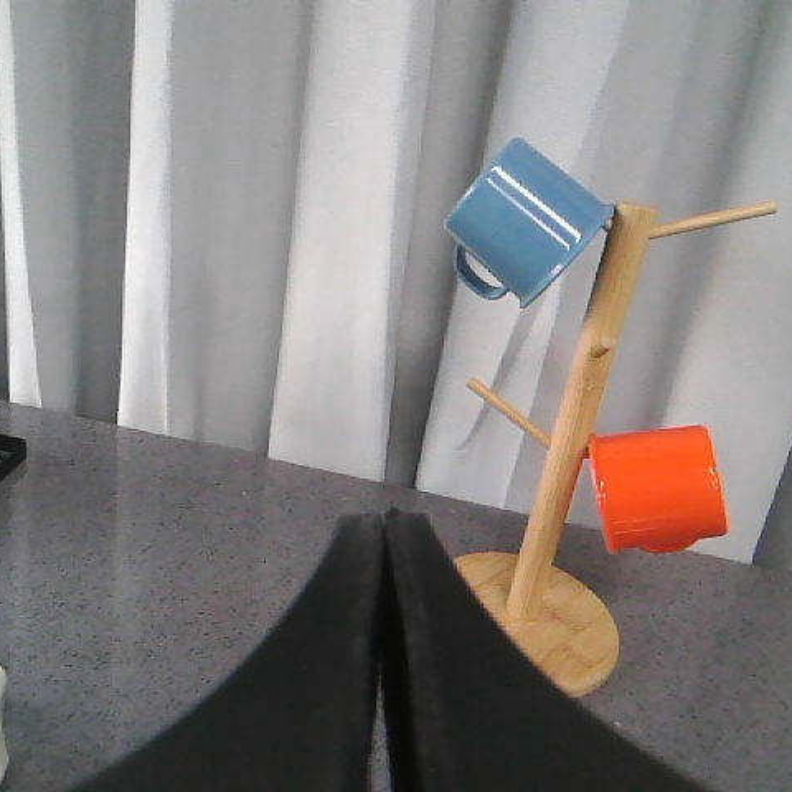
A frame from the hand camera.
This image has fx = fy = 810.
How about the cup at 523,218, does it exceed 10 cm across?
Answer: No.
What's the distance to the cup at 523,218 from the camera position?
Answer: 43.0 cm.
